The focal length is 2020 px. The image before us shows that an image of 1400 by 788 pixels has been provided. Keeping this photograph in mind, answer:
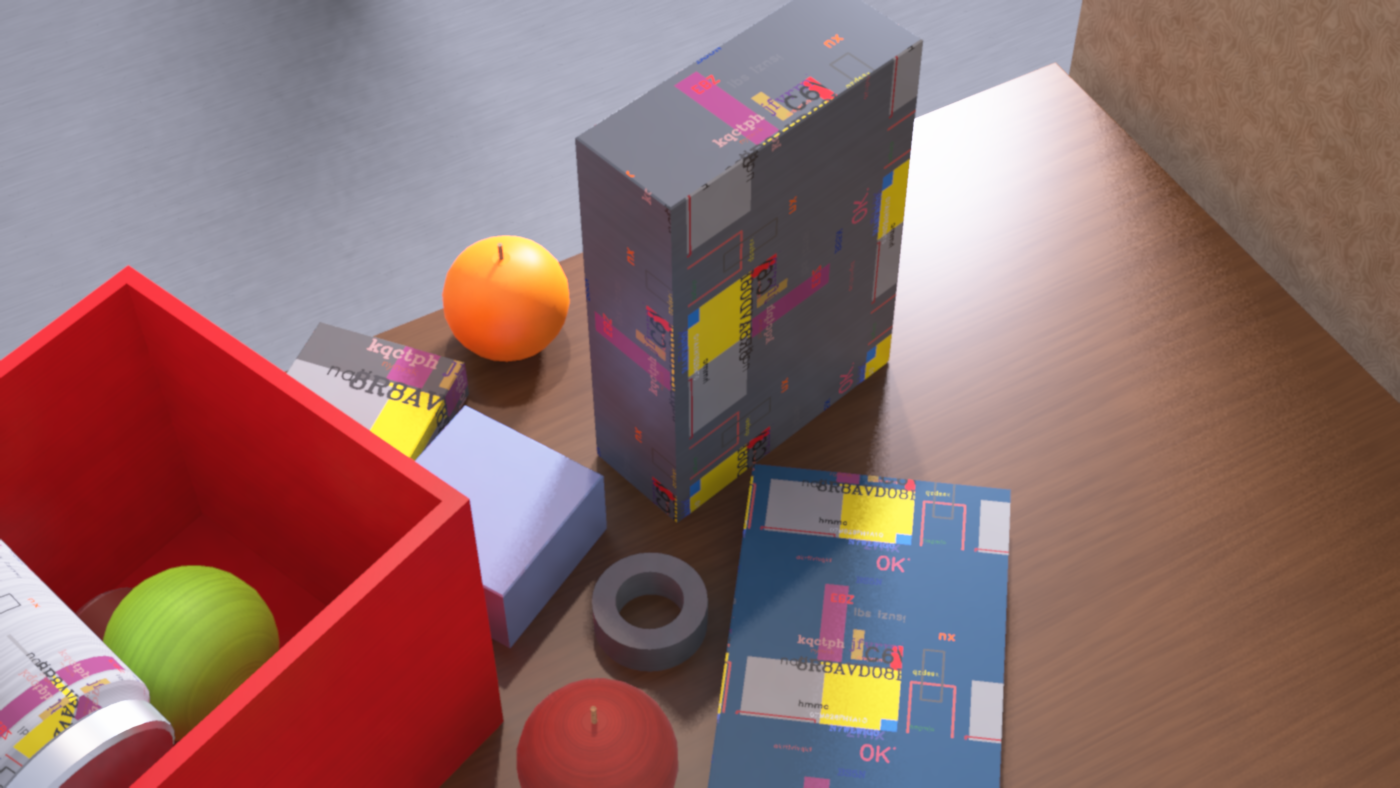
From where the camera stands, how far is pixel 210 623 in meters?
0.787

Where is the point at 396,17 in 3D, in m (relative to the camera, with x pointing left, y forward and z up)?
(0.360, 2.394, 0.447)

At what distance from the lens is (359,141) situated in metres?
2.259

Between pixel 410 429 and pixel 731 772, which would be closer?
pixel 731 772

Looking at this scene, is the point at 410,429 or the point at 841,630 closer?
the point at 841,630

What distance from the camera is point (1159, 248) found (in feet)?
3.627

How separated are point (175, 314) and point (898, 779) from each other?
1.203ft

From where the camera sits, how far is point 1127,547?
3.211ft

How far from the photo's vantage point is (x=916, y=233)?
3.653 ft

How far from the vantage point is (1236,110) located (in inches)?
43.35

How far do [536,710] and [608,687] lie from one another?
0.033 m

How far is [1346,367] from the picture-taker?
105.1cm

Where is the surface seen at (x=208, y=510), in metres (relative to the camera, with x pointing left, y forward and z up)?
(0.239, 0.980, -0.057)

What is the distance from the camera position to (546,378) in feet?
3.439

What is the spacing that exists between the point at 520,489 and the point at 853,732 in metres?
0.194

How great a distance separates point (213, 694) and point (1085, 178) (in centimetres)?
59.0

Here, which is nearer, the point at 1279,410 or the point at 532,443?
the point at 532,443
